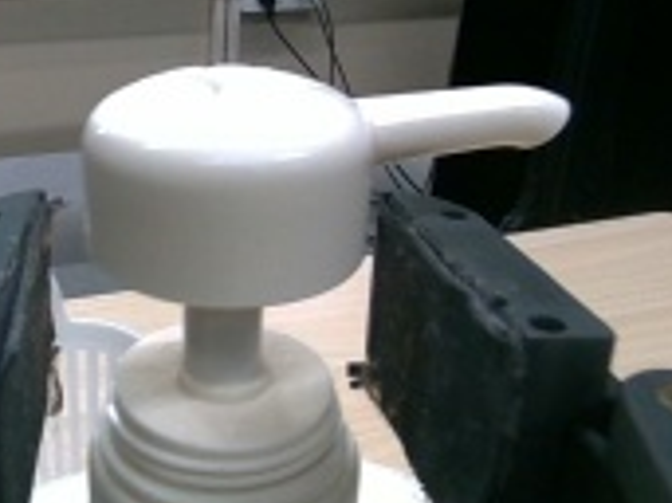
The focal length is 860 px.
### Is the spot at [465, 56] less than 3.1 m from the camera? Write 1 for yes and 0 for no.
1

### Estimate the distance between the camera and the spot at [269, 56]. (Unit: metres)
1.75 m

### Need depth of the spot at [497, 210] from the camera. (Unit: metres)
1.65 m

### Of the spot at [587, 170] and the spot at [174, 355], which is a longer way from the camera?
the spot at [587, 170]

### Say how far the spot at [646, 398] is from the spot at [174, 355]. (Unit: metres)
0.05 m

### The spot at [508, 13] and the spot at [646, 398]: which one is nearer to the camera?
the spot at [646, 398]

